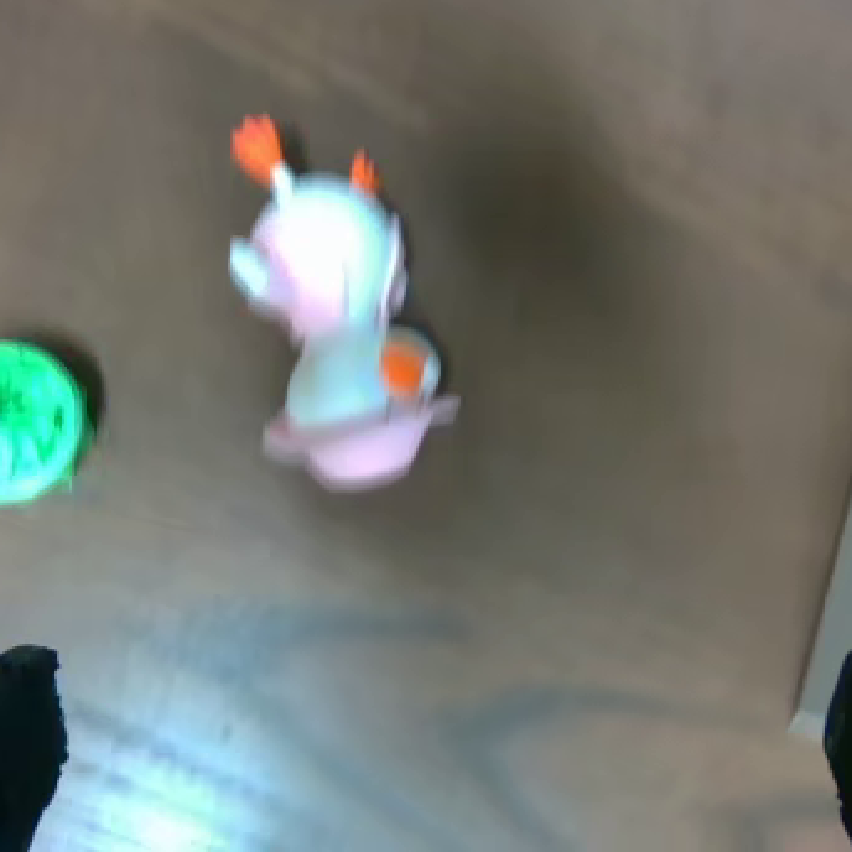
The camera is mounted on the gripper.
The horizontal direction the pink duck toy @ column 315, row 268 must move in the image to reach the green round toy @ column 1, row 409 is left.
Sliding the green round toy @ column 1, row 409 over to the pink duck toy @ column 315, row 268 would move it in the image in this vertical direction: up.
